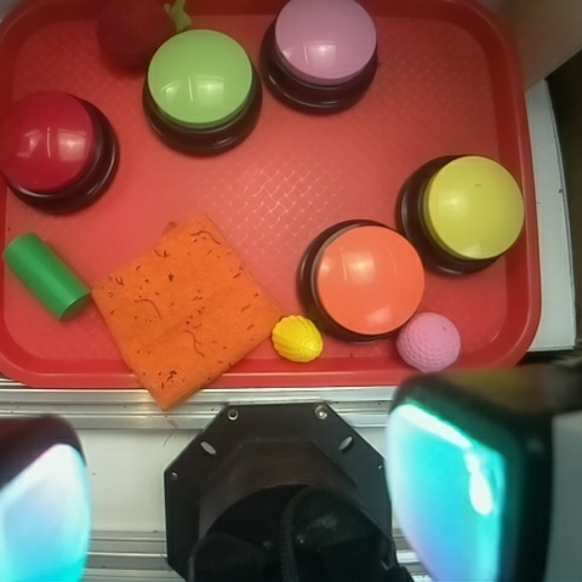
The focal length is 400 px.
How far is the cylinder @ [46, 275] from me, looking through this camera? 10.3 inches
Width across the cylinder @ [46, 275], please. 1.2 inches
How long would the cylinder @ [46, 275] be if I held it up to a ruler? 2.5 inches
